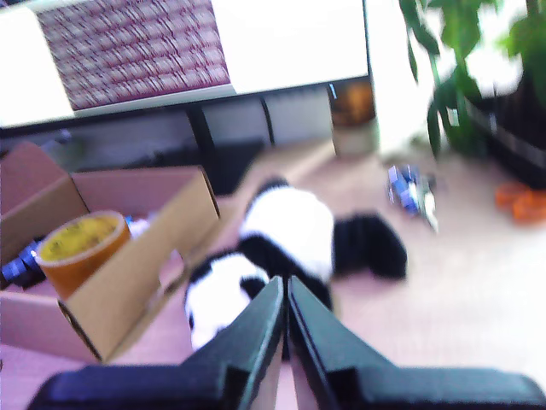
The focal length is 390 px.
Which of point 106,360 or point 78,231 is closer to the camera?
point 106,360

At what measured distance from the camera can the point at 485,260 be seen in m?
0.310

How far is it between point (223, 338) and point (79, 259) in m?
0.309

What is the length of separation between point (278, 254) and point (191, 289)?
2.70 inches

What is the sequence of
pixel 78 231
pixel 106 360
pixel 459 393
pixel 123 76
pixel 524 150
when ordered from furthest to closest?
1. pixel 123 76
2. pixel 78 231
3. pixel 524 150
4. pixel 106 360
5. pixel 459 393

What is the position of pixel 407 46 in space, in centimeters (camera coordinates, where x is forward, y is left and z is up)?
(45.7, -15.1, 18.6)

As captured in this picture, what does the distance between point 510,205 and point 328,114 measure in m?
0.314

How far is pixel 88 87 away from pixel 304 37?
0.297 meters

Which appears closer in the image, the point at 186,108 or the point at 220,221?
the point at 220,221

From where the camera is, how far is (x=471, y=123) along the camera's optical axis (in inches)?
17.87

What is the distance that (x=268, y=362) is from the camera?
94 mm

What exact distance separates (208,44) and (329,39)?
0.461 ft

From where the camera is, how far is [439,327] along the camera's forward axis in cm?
26.5

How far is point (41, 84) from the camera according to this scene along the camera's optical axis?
53.5 cm

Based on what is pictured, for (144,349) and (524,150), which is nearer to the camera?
(144,349)

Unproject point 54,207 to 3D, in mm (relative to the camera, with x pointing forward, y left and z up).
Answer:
(482, 276, -3)

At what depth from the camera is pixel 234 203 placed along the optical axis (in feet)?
1.586

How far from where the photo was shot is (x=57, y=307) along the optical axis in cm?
26.4

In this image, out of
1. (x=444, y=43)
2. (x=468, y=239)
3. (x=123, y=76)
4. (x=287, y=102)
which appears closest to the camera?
(x=468, y=239)

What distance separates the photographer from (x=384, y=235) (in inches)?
12.37

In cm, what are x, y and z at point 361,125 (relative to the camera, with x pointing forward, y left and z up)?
(50.3, -10.8, 10.2)

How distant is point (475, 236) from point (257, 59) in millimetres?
298

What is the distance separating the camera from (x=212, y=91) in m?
0.482
